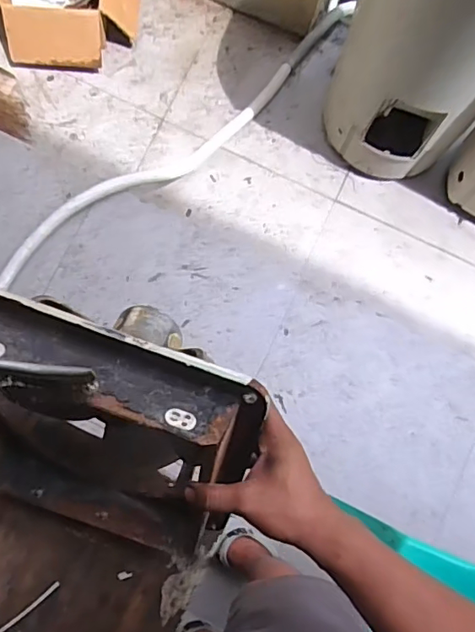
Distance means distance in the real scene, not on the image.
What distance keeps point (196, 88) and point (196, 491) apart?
65.68 inches

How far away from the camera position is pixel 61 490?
0.618 metres

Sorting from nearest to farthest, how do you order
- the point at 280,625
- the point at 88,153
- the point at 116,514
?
the point at 280,625, the point at 116,514, the point at 88,153

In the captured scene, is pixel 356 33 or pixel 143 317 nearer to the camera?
pixel 143 317

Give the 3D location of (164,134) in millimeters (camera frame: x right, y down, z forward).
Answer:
(-239, -563, 1820)

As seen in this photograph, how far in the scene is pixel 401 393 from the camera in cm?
146.5

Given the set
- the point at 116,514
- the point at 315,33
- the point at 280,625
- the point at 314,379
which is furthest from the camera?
the point at 315,33

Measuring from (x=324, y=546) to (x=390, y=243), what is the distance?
1544 millimetres

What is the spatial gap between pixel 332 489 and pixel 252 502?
3.636 feet

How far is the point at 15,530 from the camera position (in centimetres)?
64.6

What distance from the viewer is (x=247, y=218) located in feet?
5.807

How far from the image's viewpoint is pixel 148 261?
4.893 ft

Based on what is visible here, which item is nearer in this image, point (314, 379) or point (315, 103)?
point (314, 379)

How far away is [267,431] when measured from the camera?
442 mm

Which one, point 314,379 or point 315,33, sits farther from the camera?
point 315,33

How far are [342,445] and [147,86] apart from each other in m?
1.311

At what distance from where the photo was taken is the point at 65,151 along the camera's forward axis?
1757mm

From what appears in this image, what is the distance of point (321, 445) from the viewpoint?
1454 millimetres

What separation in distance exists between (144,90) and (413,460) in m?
1.435

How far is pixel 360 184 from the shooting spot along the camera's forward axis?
71.79 inches

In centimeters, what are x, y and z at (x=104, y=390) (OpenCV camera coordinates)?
(-10.6, 6.3, 41.3)

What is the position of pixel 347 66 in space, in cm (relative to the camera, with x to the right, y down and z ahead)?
(30.5, -68.2, 165.5)
